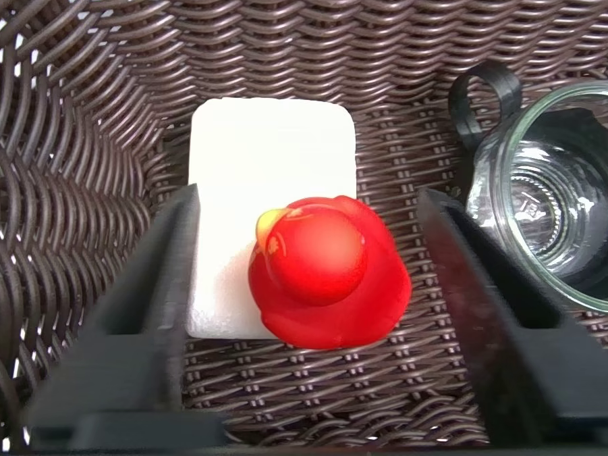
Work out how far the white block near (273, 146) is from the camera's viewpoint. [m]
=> Looks like 0.156 metres.
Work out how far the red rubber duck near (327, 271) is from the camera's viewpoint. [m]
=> Looks like 0.107 metres.
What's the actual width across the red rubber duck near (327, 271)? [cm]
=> I'd estimate 4.4 centimetres.
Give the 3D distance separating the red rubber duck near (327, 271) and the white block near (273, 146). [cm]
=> Approximately 6.4 centimetres.
